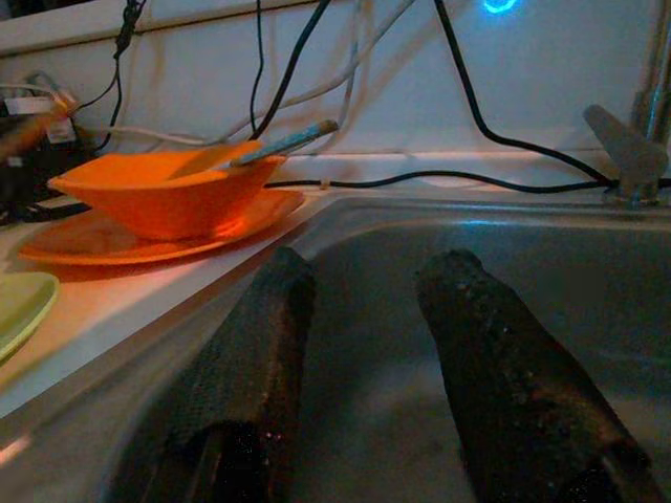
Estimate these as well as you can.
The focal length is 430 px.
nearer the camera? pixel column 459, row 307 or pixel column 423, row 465 pixel column 459, row 307
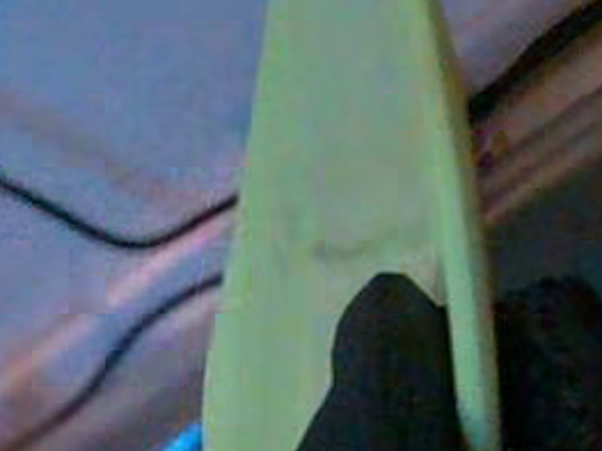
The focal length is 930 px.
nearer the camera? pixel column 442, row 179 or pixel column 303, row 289 pixel column 442, row 179
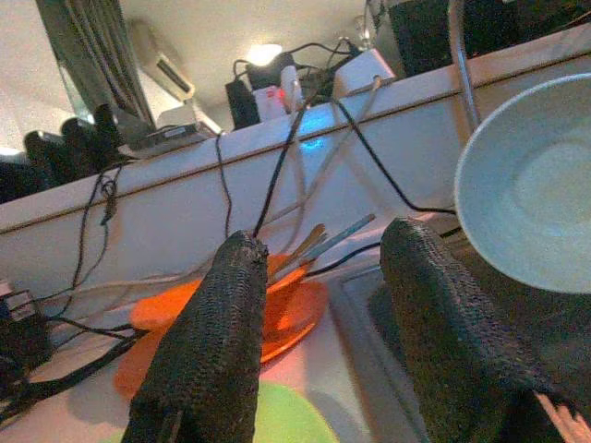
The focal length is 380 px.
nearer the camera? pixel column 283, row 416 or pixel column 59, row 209 pixel column 283, row 416
